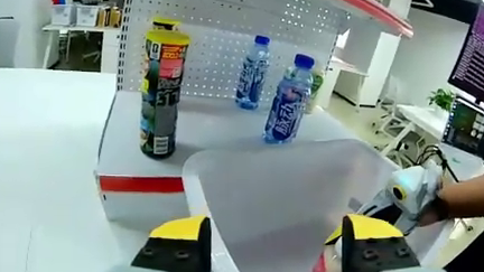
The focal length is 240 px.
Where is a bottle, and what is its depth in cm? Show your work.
Position in the image: (291, 99)
Edge pixels: (276, 95), (306, 105)
Size in pixels = √((306 - 276)² + (105 - 95)²) = 32 px
Real size ≈ 6.4 cm
Distance = focal length × real size / size in pixels = 240 × 6.4 / 32 = 48.0 cm
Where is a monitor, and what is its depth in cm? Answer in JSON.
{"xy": [471, 127], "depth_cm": 78.8}
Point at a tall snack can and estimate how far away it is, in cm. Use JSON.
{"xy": [167, 46], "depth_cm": 29.2}
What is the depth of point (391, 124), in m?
2.679
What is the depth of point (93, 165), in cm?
46.3
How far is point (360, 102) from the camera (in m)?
4.486
